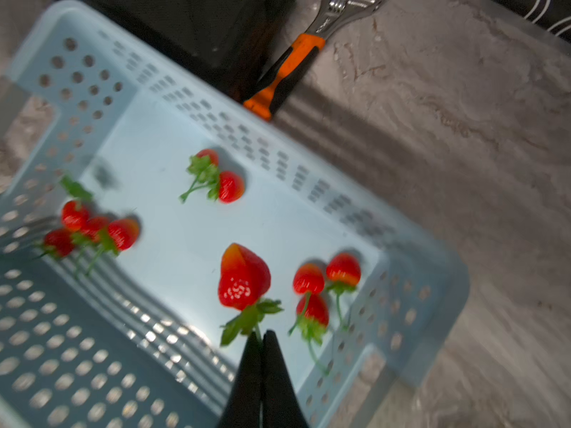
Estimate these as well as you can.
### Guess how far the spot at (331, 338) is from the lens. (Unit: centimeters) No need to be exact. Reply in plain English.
Along the camera's viewing axis, the spot at (331, 338) is 21 centimeters out.

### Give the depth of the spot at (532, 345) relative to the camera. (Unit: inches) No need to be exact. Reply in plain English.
The z-distance from the camera to the spot at (532, 345) is 9 inches.

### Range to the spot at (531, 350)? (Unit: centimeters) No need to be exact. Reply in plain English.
The spot at (531, 350) is at a depth of 22 centimeters.

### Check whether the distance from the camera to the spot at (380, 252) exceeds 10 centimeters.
Yes.

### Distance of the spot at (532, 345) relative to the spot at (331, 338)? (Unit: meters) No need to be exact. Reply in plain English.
The direct distance between the spot at (331, 338) and the spot at (532, 345) works out to 0.16 meters.

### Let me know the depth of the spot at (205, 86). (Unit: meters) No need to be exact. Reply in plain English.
The range from the camera to the spot at (205, 86) is 0.14 meters.

